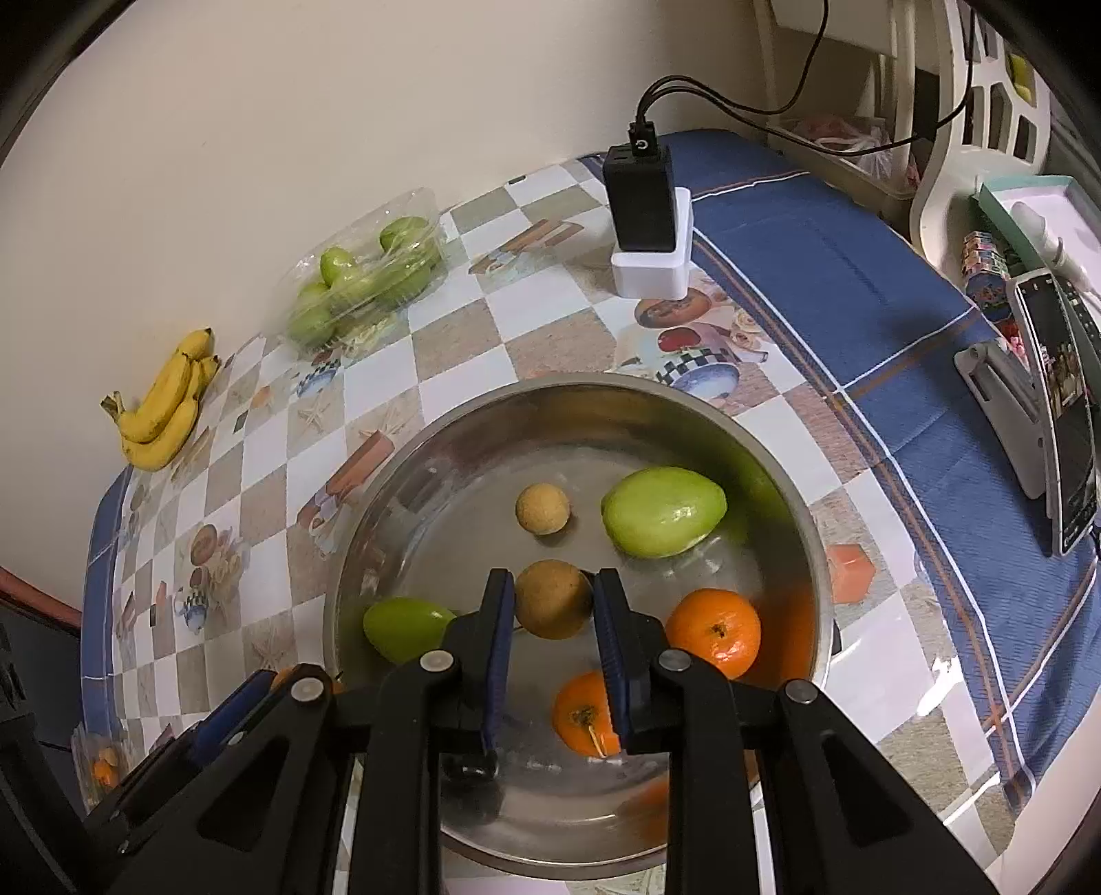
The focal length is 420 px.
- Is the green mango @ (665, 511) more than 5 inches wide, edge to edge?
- No.
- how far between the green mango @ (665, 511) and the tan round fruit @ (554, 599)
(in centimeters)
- 6.7 centimeters.
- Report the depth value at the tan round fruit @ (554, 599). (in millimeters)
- 126 millimeters.
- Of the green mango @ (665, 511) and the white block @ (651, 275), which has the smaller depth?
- The green mango.
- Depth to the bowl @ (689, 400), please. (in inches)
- 7.4 inches.
